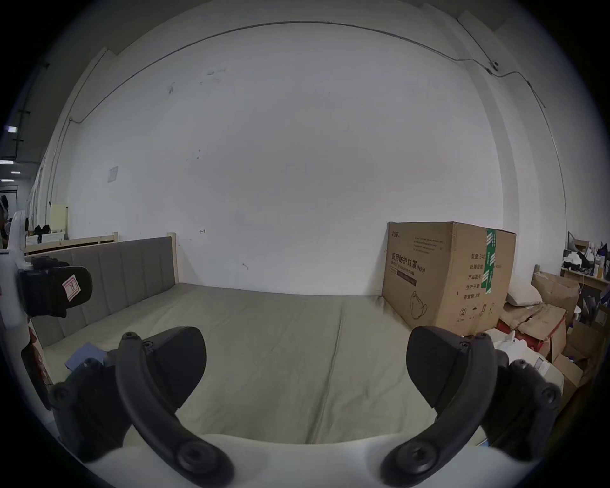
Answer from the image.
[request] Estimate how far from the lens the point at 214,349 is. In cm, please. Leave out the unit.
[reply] 51.7
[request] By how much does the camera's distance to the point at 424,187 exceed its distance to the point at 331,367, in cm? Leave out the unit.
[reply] 56.7
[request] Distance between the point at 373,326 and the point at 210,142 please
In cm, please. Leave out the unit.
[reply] 154.2
